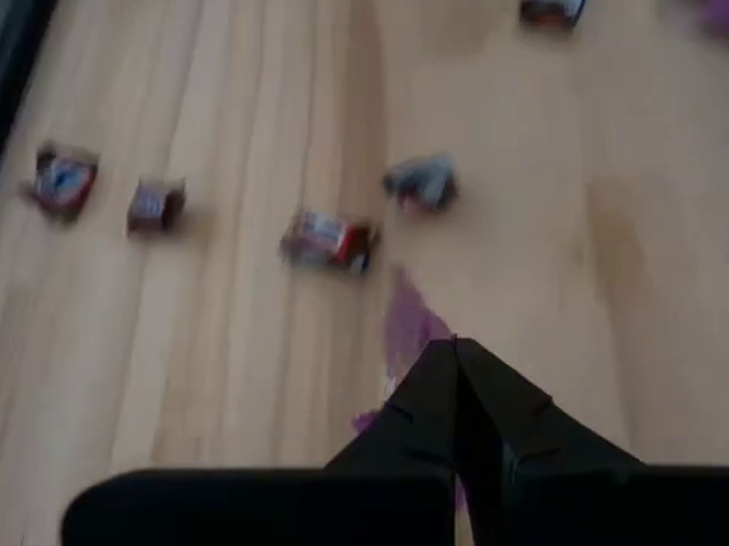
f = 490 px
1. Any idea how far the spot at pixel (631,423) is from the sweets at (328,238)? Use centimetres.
16.9 centimetres
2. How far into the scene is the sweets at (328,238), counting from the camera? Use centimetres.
25.8 centimetres
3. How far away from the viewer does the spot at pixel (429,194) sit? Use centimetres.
25.2 centimetres
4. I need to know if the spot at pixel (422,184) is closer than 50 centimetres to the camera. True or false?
true
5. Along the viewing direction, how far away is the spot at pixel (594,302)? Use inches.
9.2 inches
